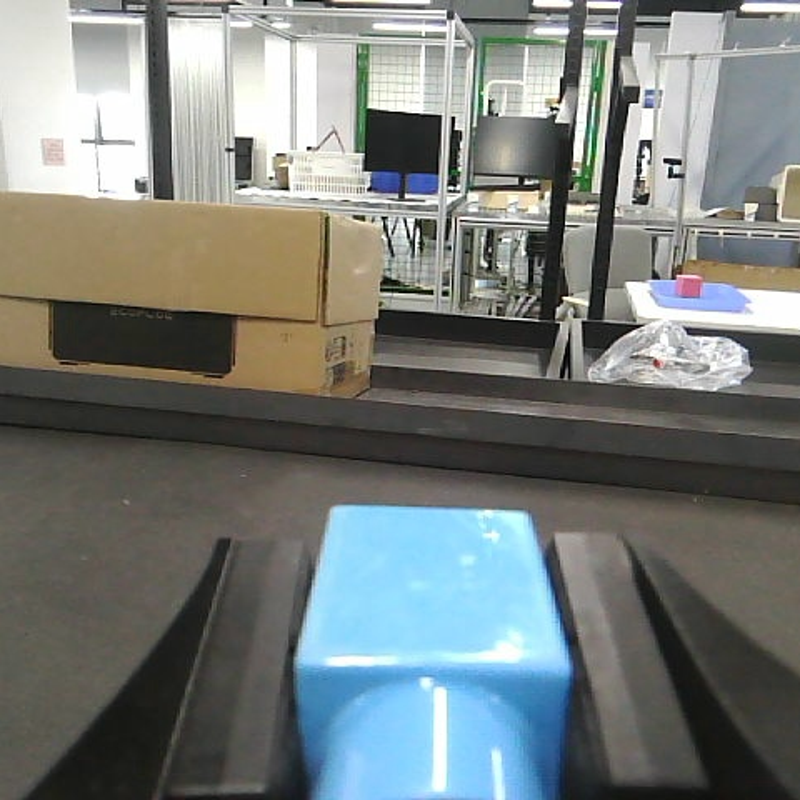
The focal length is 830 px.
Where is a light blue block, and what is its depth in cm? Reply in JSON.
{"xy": [434, 584], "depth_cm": 9.9}
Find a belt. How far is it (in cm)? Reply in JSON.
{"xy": [60, 534], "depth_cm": 77.7}
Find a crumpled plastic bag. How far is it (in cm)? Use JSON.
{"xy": [667, 354], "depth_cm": 156.7}
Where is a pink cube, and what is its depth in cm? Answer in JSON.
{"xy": [690, 284], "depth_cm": 215.3}
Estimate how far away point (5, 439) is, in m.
1.006
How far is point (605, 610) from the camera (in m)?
0.095
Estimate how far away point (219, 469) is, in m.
0.936
